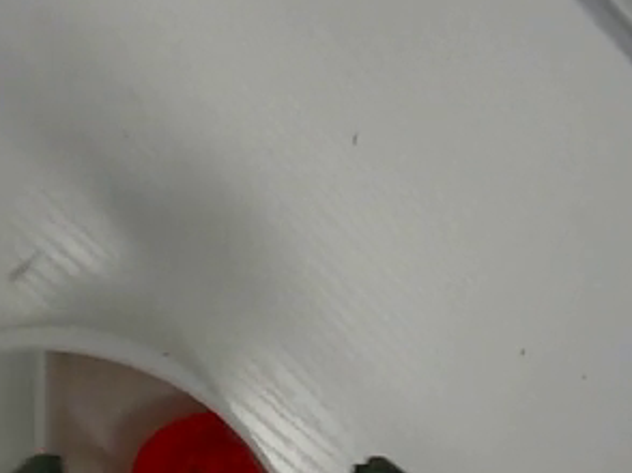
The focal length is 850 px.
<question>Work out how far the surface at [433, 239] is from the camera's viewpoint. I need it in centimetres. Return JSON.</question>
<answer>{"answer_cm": 32.6}</answer>
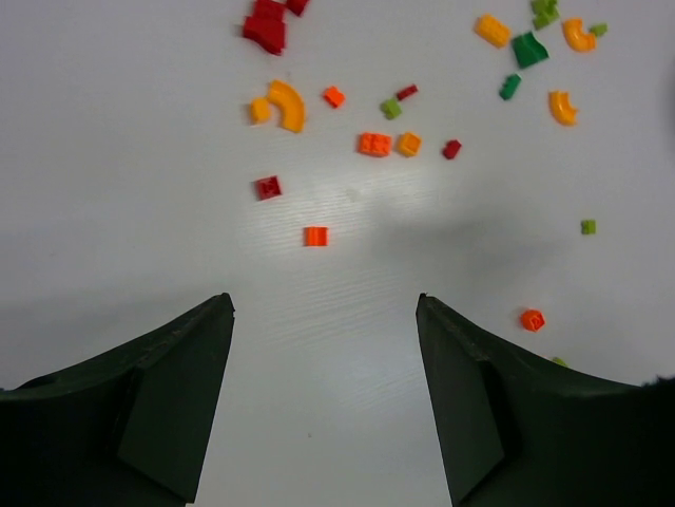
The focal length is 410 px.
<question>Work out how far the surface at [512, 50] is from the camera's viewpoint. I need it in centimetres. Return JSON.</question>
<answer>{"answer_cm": 40.3}</answer>
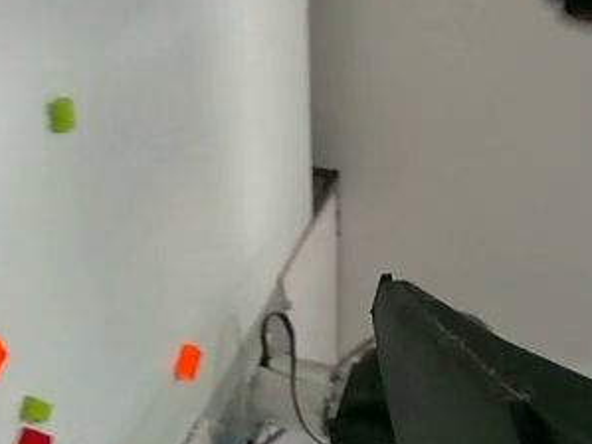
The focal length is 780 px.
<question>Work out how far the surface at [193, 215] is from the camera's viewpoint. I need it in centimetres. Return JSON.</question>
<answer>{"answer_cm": 56.7}</answer>
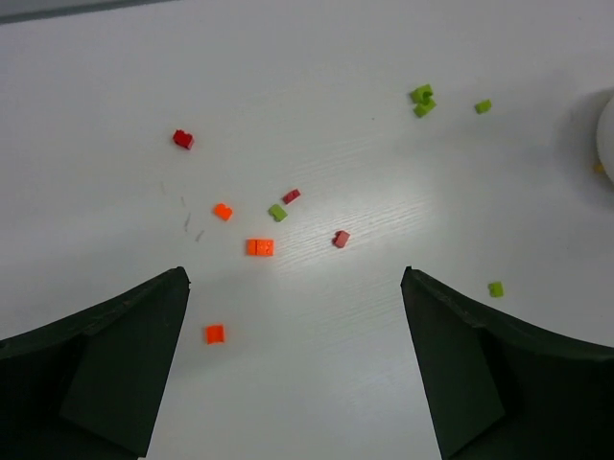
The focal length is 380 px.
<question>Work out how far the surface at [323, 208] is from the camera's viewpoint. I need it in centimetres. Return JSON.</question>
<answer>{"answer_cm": 38.5}</answer>
